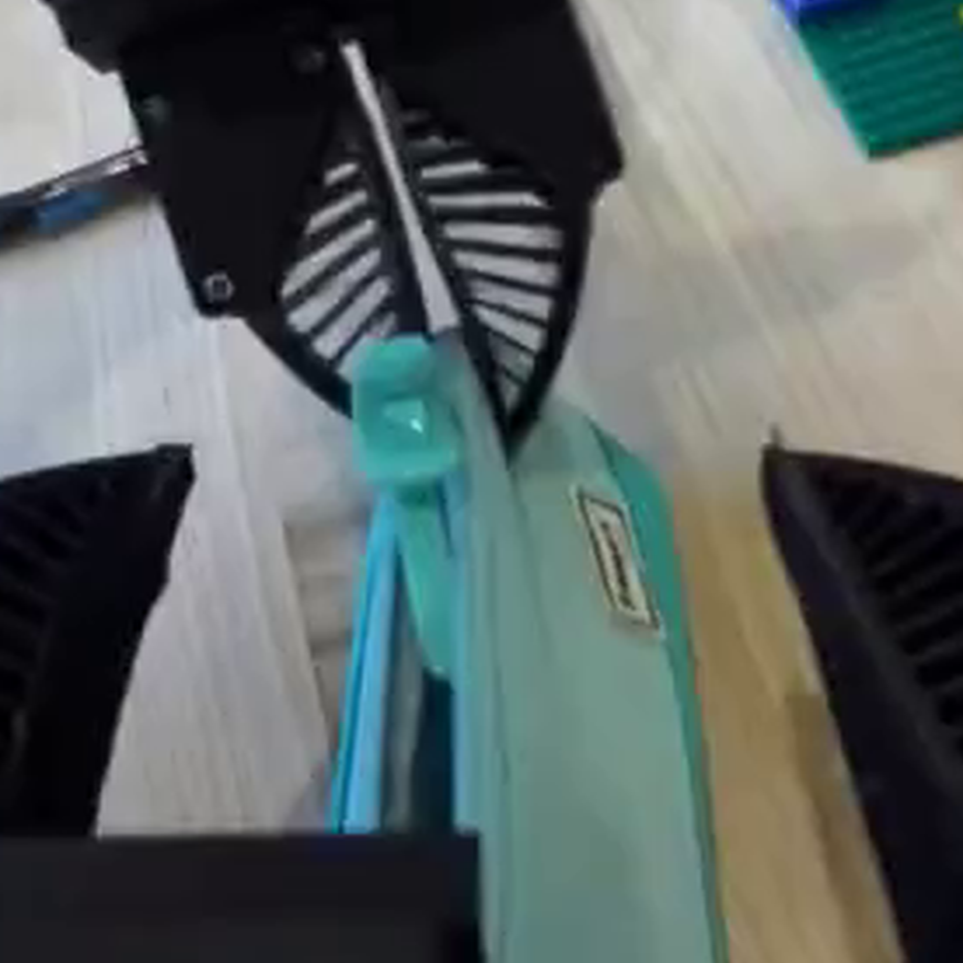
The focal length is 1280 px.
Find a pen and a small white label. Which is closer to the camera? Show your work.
Pen: at (68, 200), depth ≈ 40.6 cm
Small white label: at (608, 528), depth ≈ 28.1 cm
Depths: 28.1 < 40.6
Closer to the camera: small white label
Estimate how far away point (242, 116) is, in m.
0.24
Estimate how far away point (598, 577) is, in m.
0.27
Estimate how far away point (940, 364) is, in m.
0.34
